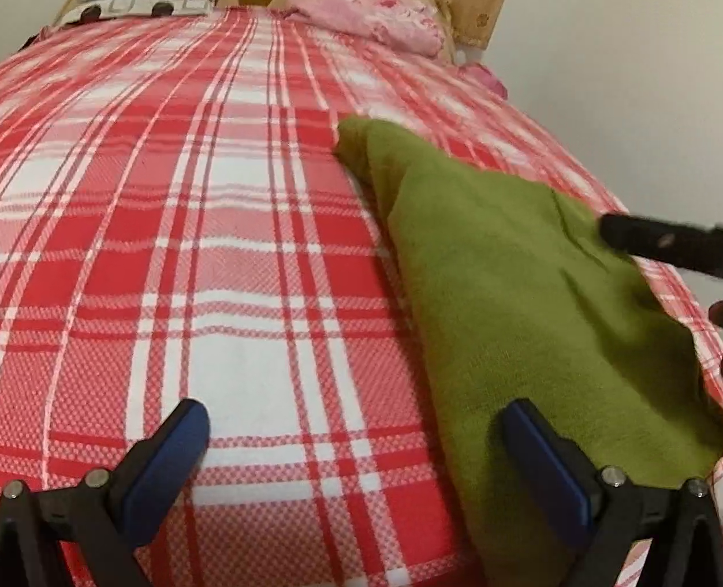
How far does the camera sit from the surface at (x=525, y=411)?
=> 10.5 cm
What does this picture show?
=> It shows gripper fingers over a red and white plaid cover with a folded green cloth item lying on it.
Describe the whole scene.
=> A piece of green fabric lies on what looks like a bed with a red and white plaid cover, and pink floral fabric sits at the far end. Dark gripper fingers with blue inner pads reach in from the bottom, and another dark gripper part comes in from the right. A plain pale wall is visible at the upper right.
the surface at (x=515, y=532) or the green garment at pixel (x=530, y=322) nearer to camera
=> The surface at (x=515, y=532)
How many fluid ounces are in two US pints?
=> Two US pints equal 32 US fluid ounces.
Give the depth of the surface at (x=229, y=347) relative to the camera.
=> 13.4 cm
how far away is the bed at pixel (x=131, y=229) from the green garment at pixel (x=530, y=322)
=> 20.1 cm
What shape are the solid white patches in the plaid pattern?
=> Roughly rectangular
